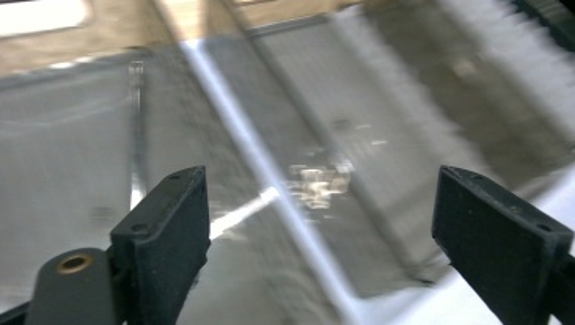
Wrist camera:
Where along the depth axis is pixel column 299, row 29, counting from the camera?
Around 13.8 inches.

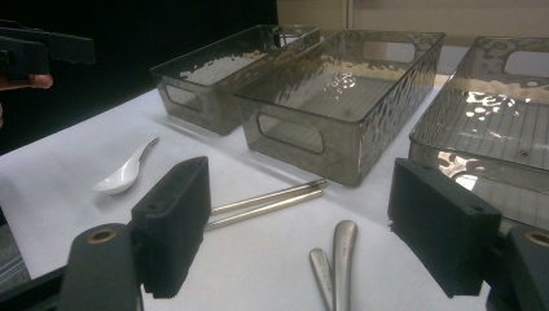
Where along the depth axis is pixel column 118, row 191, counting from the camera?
Around 12.5 inches.

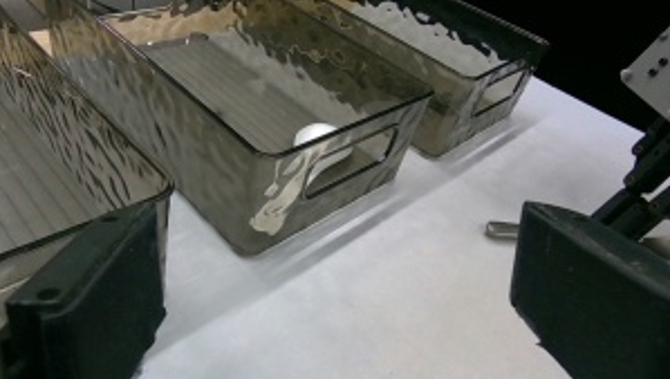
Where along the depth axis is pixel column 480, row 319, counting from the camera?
Around 11.4 inches.

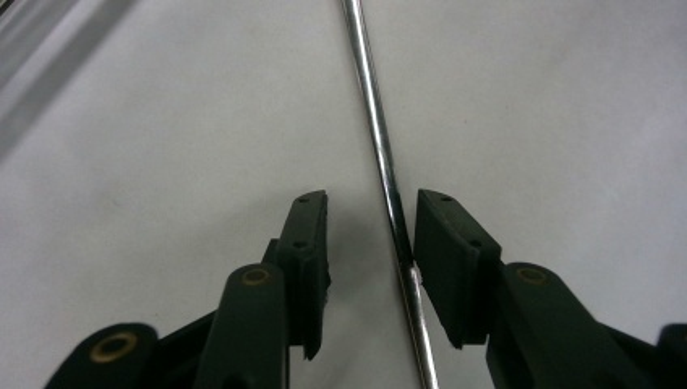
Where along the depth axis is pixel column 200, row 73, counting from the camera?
Around 4.3 inches.

